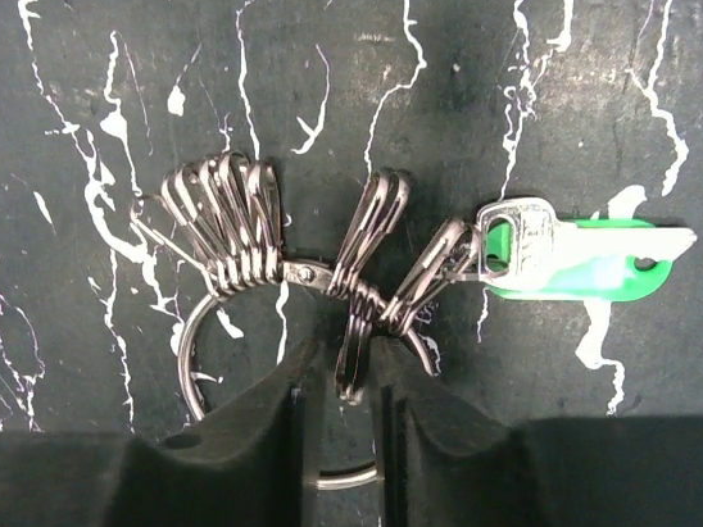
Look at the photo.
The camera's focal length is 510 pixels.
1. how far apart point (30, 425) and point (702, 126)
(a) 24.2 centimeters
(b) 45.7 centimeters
a
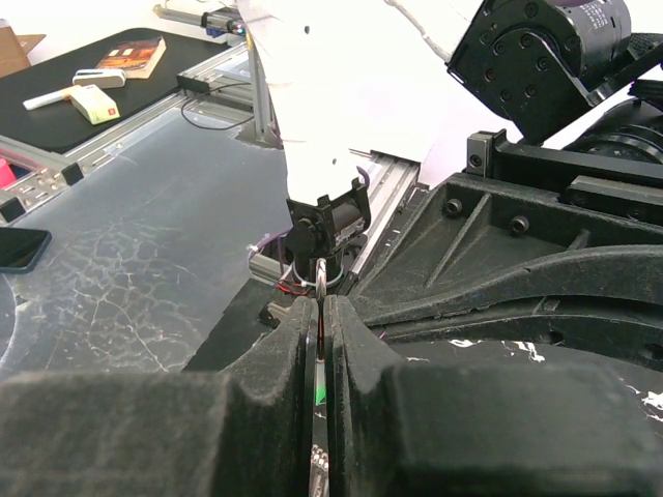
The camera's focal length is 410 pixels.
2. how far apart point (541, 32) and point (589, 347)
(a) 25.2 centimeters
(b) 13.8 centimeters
b
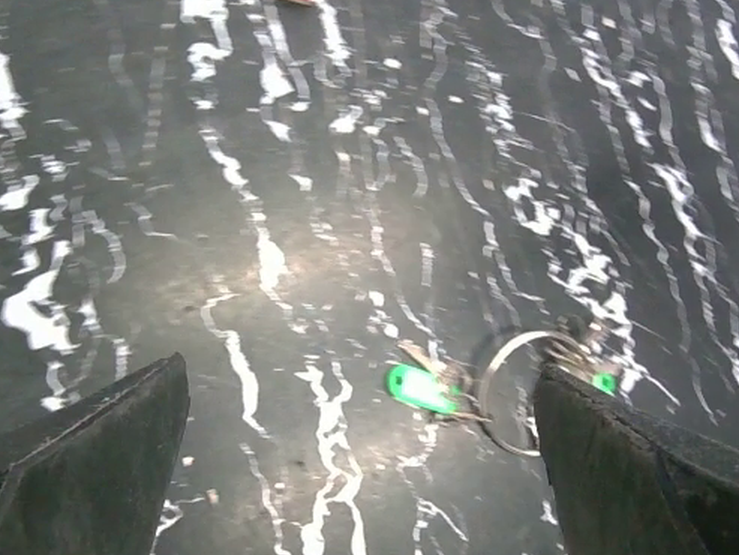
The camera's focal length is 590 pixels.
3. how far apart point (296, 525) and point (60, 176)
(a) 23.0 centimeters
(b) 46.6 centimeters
a
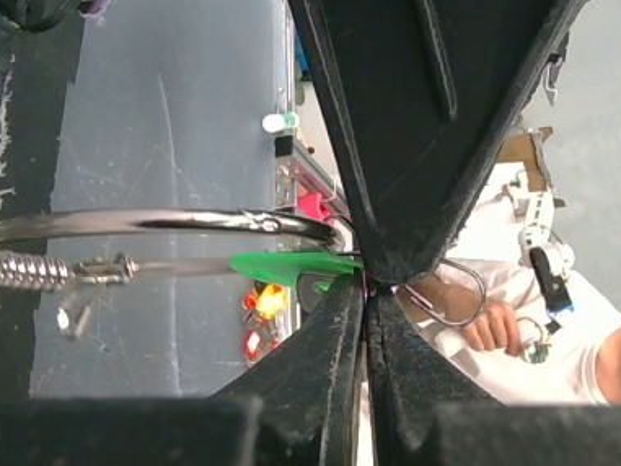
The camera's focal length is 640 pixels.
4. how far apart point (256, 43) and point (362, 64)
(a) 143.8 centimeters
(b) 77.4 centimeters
b
